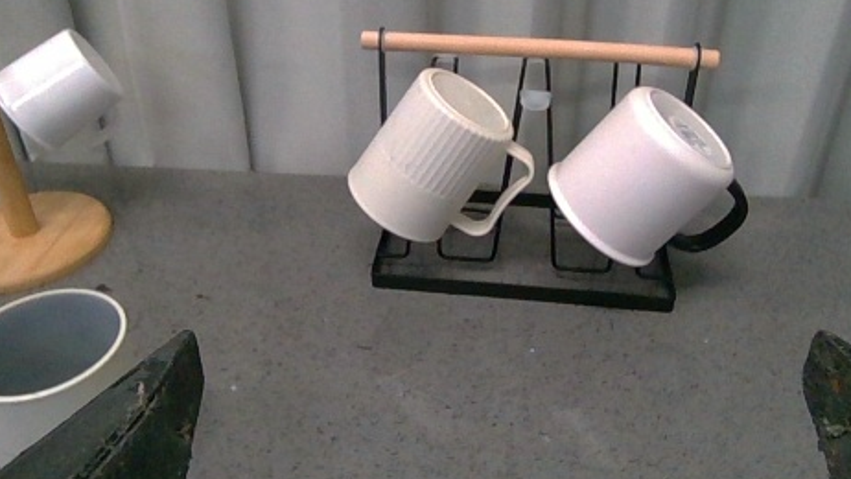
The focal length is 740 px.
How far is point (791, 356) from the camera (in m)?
0.50
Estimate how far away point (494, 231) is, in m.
0.62
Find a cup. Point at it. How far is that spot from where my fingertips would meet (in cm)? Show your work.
Where the fingertips would meet: at (486, 350), depth: about 10.0 cm
Cup: at (446, 135), depth: about 46.9 cm
Ahead = object depth - fingertip depth = 46.9 - 10.0 = 36.9 cm
Right of the fingertips: about 0.4 cm
Down from the fingertips: about -5.5 cm
Straight-line distance = sqrt(ahead^2 + right^2 + down^2) = sqrt(36.9^2 + 0.4^2 + (-5.5)^2) = 37.3 cm
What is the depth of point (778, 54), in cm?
62.8
